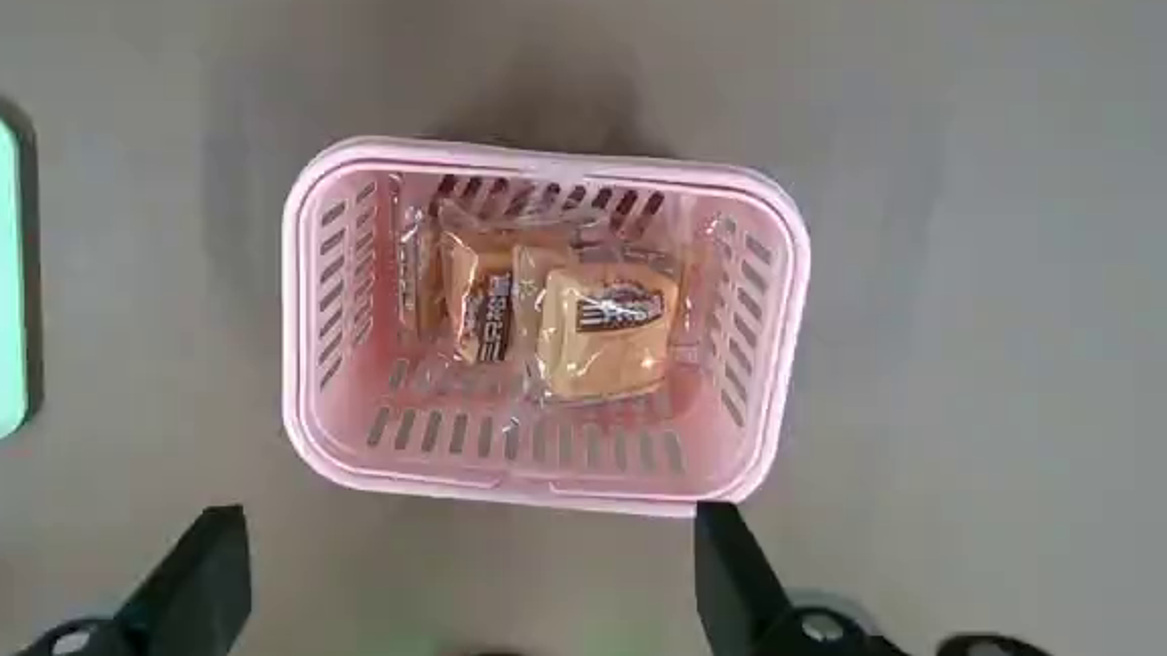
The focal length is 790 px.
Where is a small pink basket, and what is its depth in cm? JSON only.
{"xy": [539, 456], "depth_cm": 46.5}
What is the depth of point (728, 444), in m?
0.449
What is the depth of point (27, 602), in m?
0.658
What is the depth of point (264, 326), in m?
0.588
